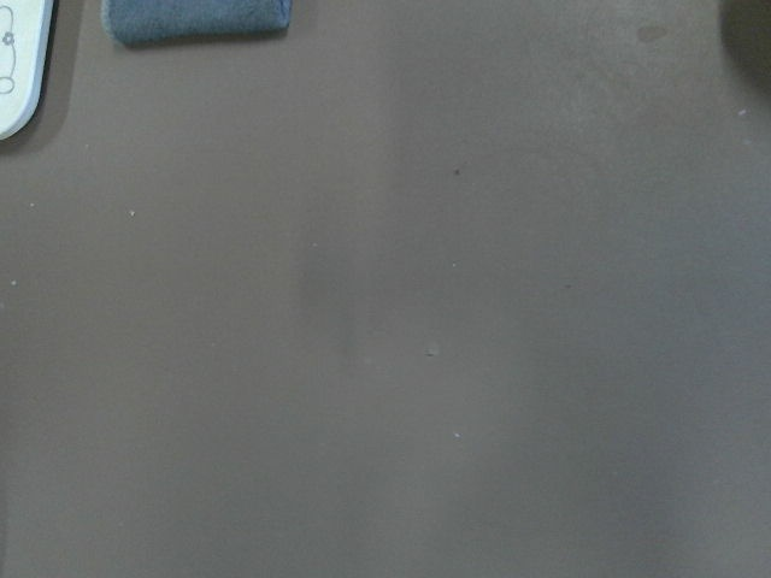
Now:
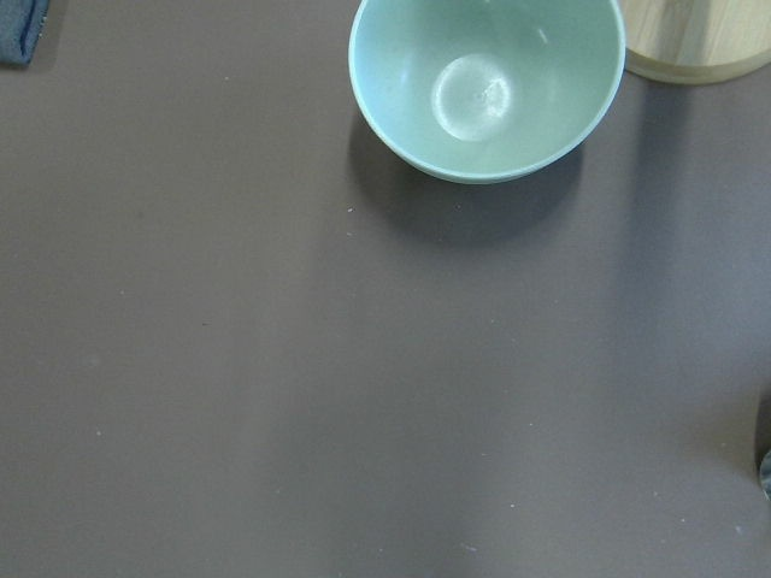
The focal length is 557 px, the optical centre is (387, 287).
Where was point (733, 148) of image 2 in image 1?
out of view
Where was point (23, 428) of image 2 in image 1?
[363, 437]
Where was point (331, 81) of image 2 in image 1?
out of view
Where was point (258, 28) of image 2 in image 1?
out of view
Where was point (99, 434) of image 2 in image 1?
[458, 433]
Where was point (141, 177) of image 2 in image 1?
[449, 127]
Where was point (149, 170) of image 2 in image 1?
[458, 116]
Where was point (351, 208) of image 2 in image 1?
[740, 110]
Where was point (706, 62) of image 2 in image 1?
out of view
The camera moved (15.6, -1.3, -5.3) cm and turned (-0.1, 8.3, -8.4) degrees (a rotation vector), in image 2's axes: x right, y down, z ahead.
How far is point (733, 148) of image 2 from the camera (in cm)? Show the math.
Same point in image 1: out of view, so can't triangulate
Estimated depth ~ 30.9 cm
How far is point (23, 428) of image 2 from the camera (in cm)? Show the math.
Same point in image 1: (363, 437)
Lens distortion: small
With the camera's turn undone = (363, 437) rotated by (0.1, -8.3, 8.4) degrees = (259, 428)
Shift in x = 259 - 23 = 236 px
Pixels from centre = 259 - 387 = -128 px
Depth = (focal length * move right - pixels from centre * move ahead) / shift = (557 * 15.6 - (-128) * (-5.3)) / 236 = (8689.2 - 678.4) / 236 = 8010.8 / 236 = 33.9 cm
